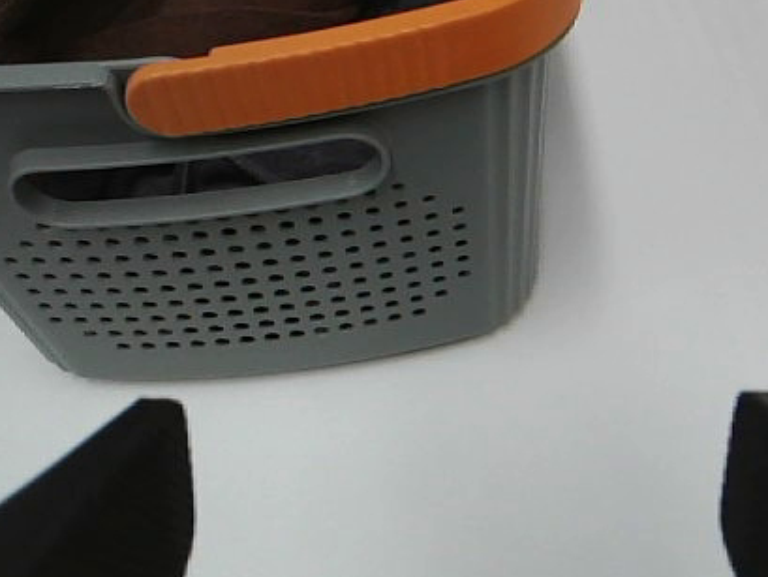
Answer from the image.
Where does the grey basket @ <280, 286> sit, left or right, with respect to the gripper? left
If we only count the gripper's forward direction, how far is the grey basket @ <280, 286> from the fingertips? approximately 22.4cm
